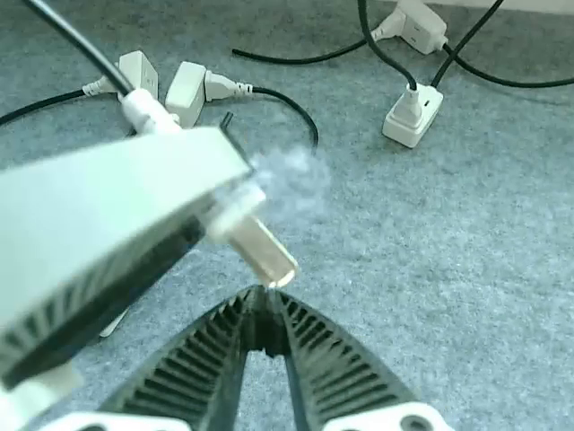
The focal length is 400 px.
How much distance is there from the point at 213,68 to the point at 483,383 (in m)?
0.304

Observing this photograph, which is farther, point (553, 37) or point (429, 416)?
point (553, 37)

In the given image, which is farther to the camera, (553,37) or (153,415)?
(553,37)

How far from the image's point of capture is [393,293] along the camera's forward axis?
255 mm

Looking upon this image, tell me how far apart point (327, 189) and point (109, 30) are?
253 millimetres

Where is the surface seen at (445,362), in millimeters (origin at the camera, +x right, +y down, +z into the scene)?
(86, 85, 237)

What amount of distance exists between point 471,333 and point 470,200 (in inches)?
3.64

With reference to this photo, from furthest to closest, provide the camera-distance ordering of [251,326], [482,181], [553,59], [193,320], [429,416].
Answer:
[553,59], [482,181], [193,320], [251,326], [429,416]

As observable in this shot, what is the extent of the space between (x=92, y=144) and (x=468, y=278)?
0.928 ft

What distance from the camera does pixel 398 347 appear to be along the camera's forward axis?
0.240 m

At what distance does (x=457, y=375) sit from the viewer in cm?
23.4

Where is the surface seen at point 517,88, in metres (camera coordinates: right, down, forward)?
(0.179, -0.104, 0.333)

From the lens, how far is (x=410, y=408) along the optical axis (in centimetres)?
7.7

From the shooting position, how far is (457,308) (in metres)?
0.251

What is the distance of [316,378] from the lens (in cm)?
8.9

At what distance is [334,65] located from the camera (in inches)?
13.62

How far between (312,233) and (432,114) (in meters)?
0.133

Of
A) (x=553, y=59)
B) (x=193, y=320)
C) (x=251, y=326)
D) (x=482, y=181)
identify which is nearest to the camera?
(x=251, y=326)

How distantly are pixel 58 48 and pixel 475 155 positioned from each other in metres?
0.359

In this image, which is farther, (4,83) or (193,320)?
(4,83)

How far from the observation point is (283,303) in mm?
116

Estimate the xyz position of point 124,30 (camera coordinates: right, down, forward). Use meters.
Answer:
(-0.156, -0.166, 0.365)

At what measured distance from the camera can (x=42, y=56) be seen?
1.146ft
